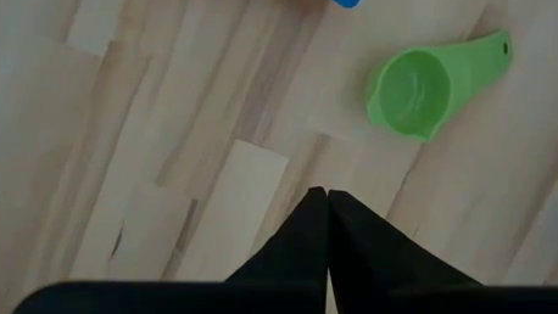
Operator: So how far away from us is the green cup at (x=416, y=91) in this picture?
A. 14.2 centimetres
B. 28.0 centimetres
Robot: B
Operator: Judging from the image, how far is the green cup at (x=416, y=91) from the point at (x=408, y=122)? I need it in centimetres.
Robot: 2.5 centimetres
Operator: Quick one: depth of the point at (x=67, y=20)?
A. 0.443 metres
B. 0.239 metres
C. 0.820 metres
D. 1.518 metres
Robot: B
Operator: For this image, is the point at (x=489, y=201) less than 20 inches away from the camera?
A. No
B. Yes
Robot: B
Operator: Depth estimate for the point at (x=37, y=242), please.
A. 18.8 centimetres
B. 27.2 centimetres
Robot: B
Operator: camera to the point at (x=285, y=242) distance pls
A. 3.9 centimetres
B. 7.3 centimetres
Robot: B
